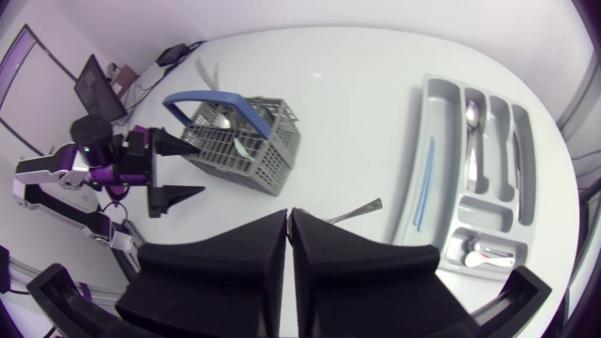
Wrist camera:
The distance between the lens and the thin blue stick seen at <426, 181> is 32.5cm.
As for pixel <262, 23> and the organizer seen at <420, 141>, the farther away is pixel <262, 23>.
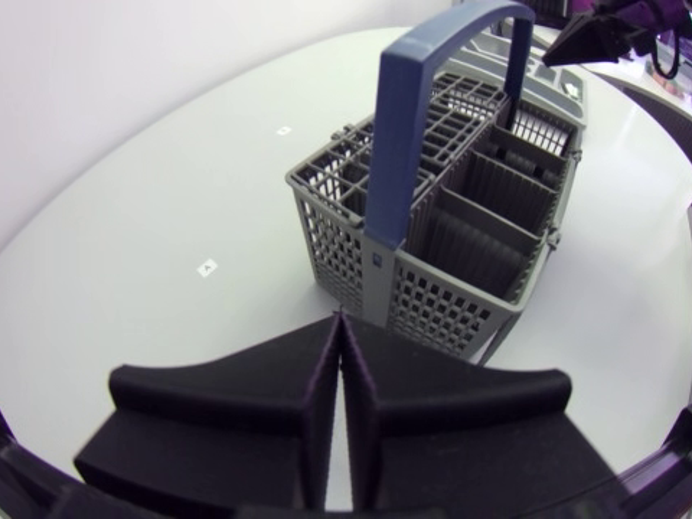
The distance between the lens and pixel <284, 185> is 35.9cm.
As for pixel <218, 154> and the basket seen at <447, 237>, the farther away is pixel <218, 154>.
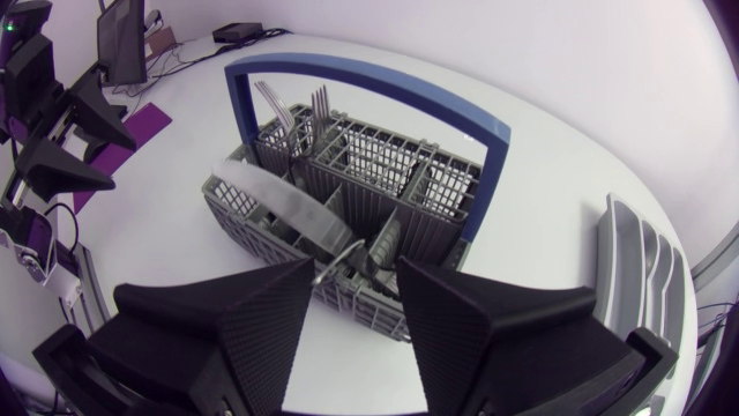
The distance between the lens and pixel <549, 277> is 26.5cm.
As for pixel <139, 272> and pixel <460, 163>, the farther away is pixel <139, 272>.
